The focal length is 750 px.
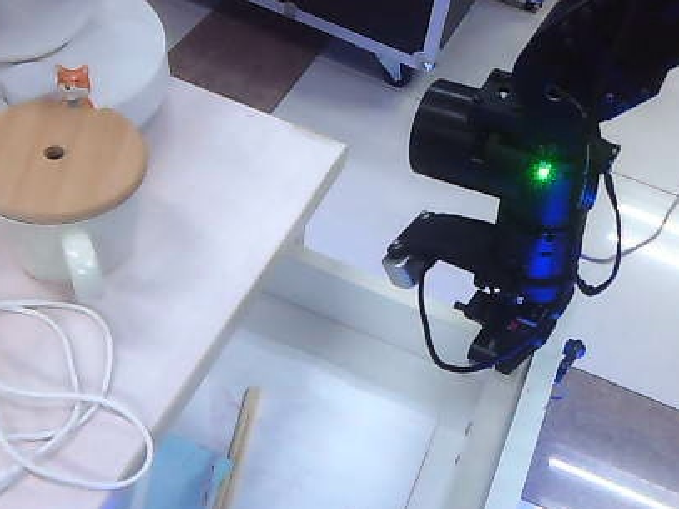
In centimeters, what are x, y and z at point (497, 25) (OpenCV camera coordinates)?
(45.9, -66.0, 220.1)

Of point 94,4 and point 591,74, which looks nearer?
point 591,74

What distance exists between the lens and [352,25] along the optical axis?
1.87 m

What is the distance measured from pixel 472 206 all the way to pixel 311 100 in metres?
0.49

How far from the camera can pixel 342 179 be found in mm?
1721

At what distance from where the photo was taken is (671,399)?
1.39m

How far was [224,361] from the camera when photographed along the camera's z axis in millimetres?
685

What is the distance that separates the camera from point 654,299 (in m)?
1.56

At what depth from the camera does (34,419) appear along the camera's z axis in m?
0.45

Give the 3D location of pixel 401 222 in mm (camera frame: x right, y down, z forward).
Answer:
(135, -69, 1651)

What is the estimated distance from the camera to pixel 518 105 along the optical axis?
0.44 m

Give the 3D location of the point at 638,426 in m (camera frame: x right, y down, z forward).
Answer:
(0.548, 0.316, 1.345)

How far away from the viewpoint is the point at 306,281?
0.70m

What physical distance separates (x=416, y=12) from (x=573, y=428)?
1.01 meters

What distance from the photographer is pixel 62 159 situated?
47.9 cm

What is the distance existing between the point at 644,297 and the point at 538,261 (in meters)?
1.20

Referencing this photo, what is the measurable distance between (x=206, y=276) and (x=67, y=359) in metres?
0.10

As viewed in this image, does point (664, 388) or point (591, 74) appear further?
point (664, 388)

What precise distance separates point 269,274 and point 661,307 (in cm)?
122.5

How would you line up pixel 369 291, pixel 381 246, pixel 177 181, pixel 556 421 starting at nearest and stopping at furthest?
1. pixel 177 181
2. pixel 369 291
3. pixel 556 421
4. pixel 381 246

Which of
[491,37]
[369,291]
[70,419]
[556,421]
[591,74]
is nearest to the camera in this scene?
[591,74]

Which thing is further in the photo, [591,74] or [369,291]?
[369,291]

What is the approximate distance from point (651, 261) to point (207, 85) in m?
1.11
